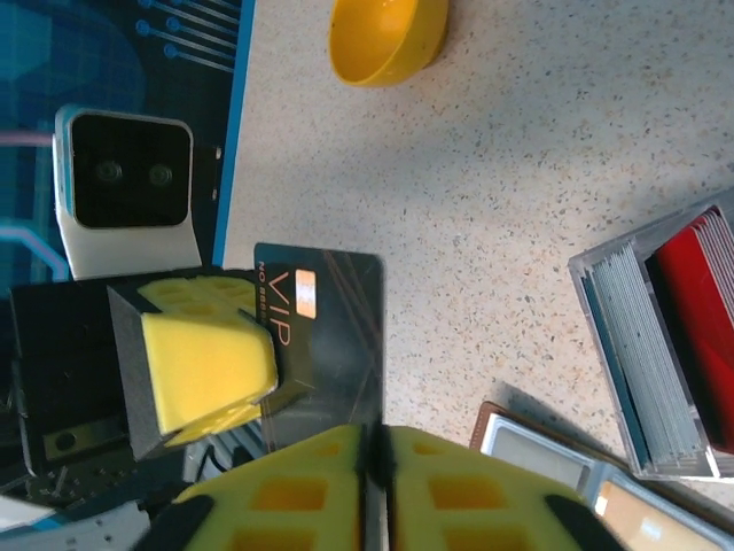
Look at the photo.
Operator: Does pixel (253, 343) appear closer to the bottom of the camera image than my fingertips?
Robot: No.
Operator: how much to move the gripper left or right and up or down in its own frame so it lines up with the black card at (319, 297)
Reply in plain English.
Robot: The alignment correction needed for the black card at (319, 297) in the end effector's frame is 1.3cm to the left and 2.2cm up.
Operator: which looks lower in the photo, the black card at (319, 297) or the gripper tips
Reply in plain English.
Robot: In the photo, the gripper tips appear lower than the black card at (319, 297).
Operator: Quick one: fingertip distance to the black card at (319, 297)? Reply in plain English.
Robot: The straight-line distance between the gripper tips and the black card at (319, 297) is 3.5cm.
